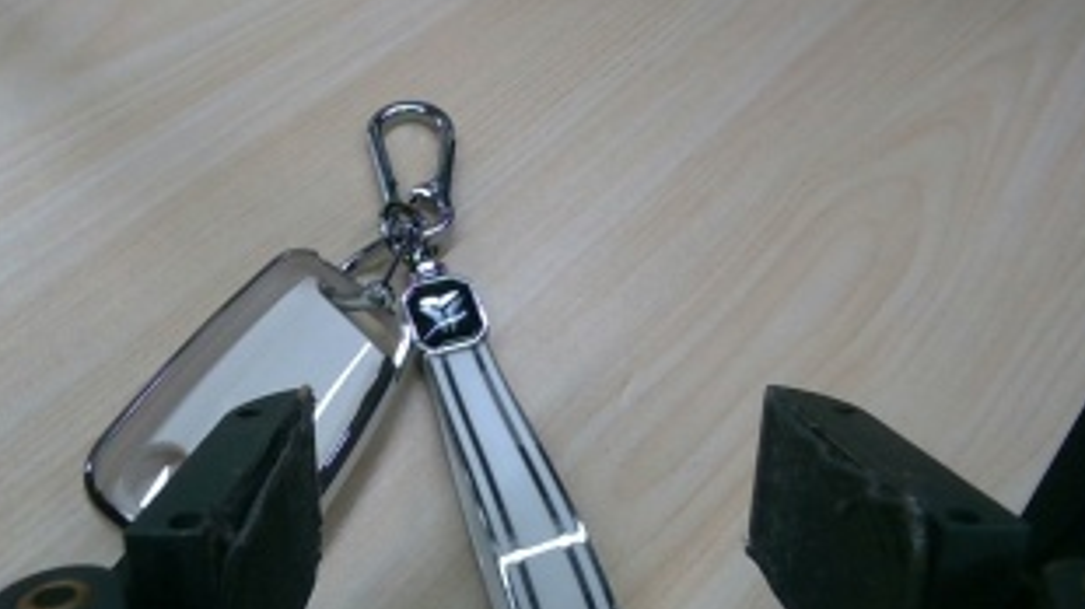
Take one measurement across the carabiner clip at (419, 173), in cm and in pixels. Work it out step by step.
Actual span: about 1.8 cm
Opposite edges: (376, 173), (449, 173)
Apparent span = 449 - 376 = 73 px
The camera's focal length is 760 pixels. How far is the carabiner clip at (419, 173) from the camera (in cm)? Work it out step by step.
Depth = focal length * actual span / apparent span = 760 * 1.8 / 73 = 18.7 cm
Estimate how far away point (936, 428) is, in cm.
16.6
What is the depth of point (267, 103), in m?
0.196
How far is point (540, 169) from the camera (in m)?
0.192
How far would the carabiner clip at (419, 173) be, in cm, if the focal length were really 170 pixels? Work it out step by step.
Depth = focal length * actual span / apparent span = 170 * 1.8 / 73 = 4.2 cm
